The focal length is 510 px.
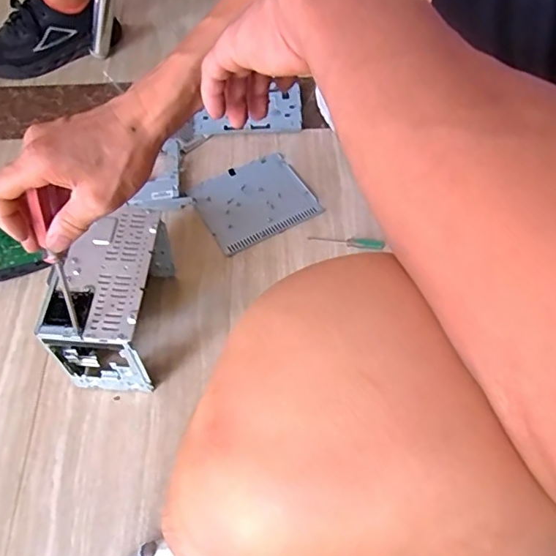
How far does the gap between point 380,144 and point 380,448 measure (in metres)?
0.09

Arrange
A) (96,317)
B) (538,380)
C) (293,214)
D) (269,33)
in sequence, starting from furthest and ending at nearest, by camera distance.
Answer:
(293,214) → (96,317) → (269,33) → (538,380)

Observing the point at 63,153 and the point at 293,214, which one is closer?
the point at 63,153

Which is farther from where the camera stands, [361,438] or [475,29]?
[475,29]

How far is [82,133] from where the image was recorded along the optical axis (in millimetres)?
368

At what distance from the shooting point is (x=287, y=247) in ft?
2.56

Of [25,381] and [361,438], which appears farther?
[25,381]

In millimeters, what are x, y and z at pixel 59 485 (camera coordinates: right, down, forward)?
(-254, 241, 596)

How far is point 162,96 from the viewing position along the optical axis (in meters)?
0.38

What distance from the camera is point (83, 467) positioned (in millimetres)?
608

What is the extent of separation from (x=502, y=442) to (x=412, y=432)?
0.94 inches

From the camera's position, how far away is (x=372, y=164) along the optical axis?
163 mm

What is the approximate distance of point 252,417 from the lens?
0.13 metres

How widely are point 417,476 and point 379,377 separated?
2.5cm

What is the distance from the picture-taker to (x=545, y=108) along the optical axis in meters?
0.13

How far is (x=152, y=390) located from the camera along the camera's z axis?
0.65 m

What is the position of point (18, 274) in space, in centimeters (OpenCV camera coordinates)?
(-37.6, -0.5, 74.1)

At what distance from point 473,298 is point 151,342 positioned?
24.13 inches

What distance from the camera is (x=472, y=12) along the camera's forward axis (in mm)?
393

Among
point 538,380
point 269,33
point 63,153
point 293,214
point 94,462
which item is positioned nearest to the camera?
point 538,380

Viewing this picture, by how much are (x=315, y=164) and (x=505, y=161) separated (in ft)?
2.53

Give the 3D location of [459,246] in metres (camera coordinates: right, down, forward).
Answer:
(0.048, -0.008, 0.132)

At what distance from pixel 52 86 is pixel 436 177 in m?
1.04
